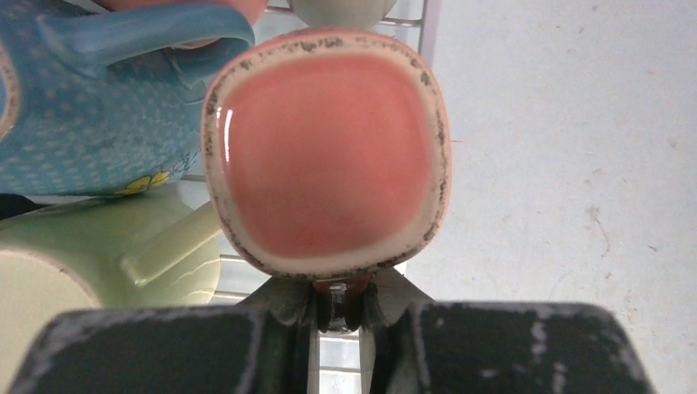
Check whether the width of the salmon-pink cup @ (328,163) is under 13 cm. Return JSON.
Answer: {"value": true}
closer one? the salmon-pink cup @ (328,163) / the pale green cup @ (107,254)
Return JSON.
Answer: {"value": "salmon-pink cup"}
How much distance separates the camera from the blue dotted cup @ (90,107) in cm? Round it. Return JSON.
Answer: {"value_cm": 11}
